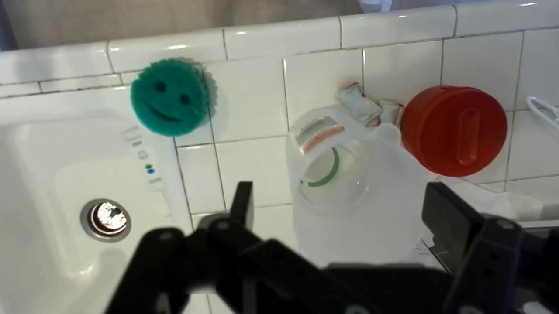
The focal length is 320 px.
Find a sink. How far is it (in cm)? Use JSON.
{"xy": [44, 183], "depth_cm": 67.9}
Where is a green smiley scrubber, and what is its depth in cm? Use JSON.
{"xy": [170, 97], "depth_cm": 40.9}
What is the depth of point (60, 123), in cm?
64.1
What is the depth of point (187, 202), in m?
0.497
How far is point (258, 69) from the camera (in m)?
0.440
